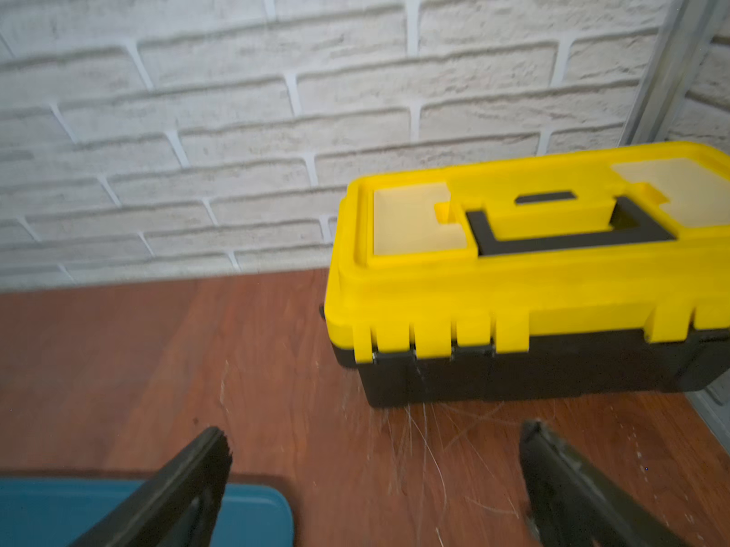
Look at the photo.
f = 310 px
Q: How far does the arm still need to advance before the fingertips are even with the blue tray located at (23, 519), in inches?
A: 3.6 inches
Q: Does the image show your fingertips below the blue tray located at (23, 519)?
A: no
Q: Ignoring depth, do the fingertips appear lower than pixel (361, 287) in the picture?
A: yes
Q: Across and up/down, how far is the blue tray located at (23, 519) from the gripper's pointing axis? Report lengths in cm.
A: 32.9 centimeters left / 23.2 centimeters down
